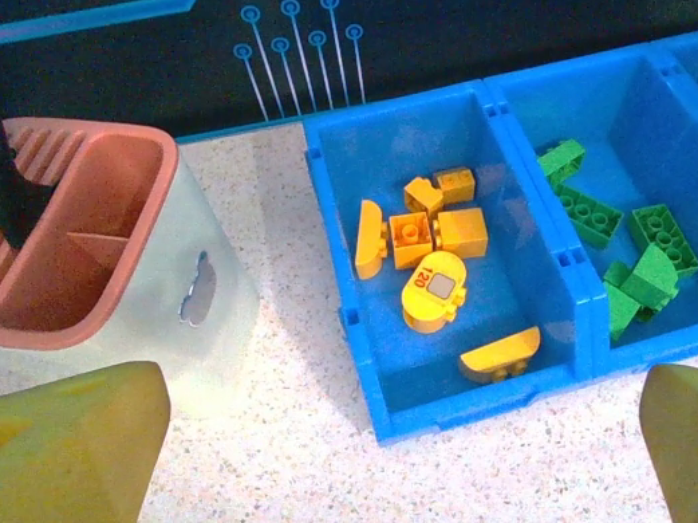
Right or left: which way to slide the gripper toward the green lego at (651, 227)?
right
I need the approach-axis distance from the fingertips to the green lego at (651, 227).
approximately 12.8 in
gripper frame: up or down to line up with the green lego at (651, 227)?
down
